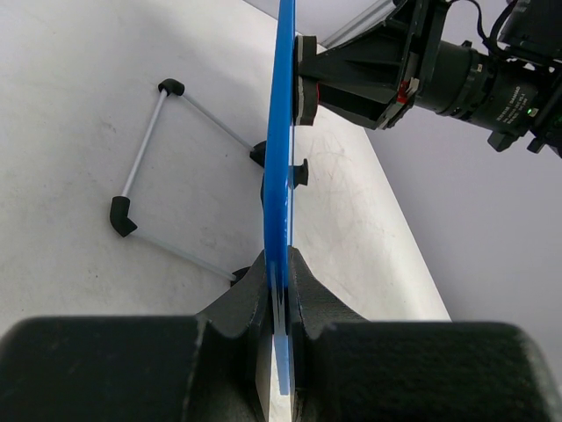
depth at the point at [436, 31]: 27.1 centimeters.
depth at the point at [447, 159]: 74.5 centimeters.
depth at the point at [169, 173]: 27.4 centimeters.
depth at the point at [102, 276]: 20.3 centimeters.
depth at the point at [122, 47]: 28.8 centimeters.
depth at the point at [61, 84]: 23.2 centimeters.
